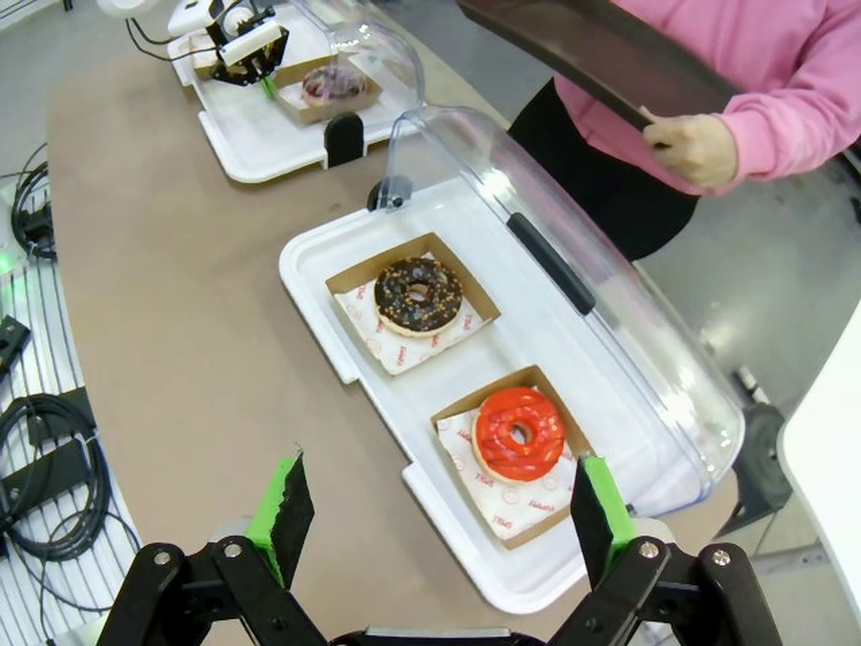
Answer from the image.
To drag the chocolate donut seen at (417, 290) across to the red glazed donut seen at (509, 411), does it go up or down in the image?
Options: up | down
down
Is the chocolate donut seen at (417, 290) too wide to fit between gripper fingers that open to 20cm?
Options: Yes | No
No
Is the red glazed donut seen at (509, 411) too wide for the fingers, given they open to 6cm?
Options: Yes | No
Yes
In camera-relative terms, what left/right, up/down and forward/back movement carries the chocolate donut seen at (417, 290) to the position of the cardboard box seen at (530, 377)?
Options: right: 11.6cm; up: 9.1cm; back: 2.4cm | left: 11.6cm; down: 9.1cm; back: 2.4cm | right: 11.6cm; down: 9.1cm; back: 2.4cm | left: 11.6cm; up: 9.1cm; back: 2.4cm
right: 11.6cm; down: 9.1cm; back: 2.4cm
